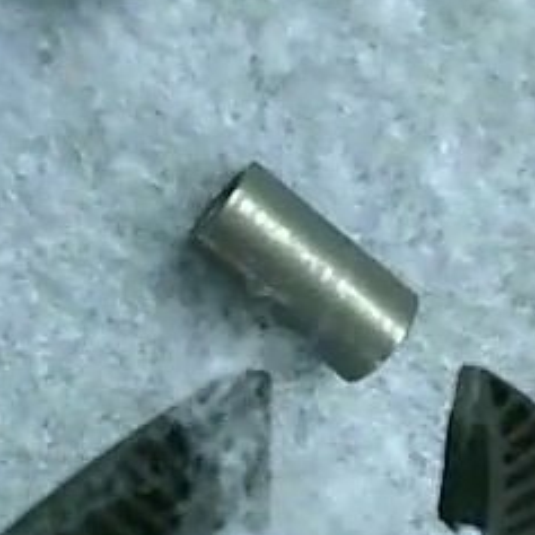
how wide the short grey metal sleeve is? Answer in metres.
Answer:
around 0.016 m
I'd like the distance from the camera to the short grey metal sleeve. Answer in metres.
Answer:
around 0.148 m
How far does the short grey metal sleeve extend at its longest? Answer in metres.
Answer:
around 0.035 m
